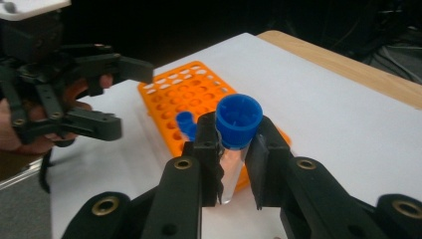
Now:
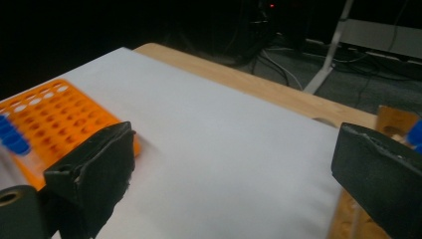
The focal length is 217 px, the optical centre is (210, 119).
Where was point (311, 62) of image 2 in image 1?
out of view
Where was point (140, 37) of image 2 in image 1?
[244, 22]
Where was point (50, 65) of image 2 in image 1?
[164, 43]
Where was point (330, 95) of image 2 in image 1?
out of view
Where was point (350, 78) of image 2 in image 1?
out of view
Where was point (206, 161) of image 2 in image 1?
[370, 192]
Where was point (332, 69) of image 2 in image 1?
out of view
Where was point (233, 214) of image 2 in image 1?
out of view
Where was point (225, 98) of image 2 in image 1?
[385, 110]
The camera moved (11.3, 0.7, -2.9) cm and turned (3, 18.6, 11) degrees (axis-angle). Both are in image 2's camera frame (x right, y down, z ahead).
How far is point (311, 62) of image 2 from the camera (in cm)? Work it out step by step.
Same point in image 1: out of view, so can't triangulate
Depth by eye: about 174.5 cm
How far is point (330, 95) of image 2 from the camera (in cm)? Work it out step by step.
Same point in image 1: out of view, so can't triangulate
Depth by eye: about 142.2 cm
